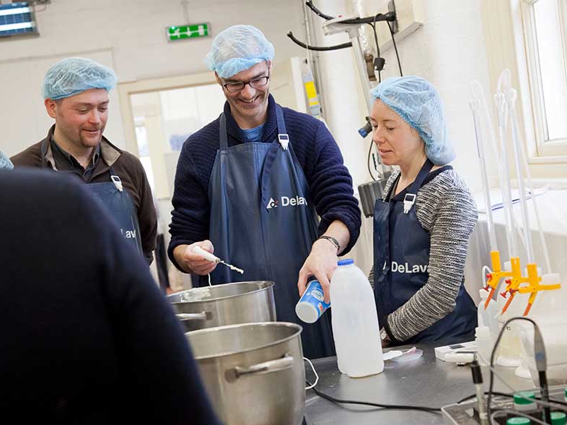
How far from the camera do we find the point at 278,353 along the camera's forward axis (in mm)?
1013

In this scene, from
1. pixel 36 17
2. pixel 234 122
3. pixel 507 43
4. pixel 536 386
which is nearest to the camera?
pixel 536 386

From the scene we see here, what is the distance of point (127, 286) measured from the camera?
1.99 ft

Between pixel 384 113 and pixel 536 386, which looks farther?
pixel 384 113

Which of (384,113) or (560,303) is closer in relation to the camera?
(560,303)

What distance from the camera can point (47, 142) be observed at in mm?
2397

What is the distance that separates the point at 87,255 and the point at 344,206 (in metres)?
1.43

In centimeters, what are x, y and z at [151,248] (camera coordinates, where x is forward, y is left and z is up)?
(275, 52, -14)

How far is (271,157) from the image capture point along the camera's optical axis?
2.10 m

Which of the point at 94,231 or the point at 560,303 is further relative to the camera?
the point at 560,303

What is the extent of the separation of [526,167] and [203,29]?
454cm

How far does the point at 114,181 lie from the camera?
246cm

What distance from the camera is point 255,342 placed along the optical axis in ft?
3.99

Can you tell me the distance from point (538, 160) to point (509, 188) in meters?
1.18

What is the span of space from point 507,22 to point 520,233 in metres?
1.30

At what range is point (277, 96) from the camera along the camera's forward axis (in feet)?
16.9

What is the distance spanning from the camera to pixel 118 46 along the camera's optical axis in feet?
18.3

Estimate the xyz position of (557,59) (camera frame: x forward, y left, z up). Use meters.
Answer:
(2.45, -0.95, 0.53)

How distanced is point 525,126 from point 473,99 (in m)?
1.17

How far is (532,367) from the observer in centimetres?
119

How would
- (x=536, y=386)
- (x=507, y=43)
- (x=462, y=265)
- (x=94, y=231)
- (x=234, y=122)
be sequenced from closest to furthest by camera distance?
(x=94, y=231) < (x=536, y=386) < (x=462, y=265) < (x=234, y=122) < (x=507, y=43)

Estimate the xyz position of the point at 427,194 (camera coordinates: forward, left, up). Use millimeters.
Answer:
(1855, -377, 48)

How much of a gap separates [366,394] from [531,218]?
2.12 ft
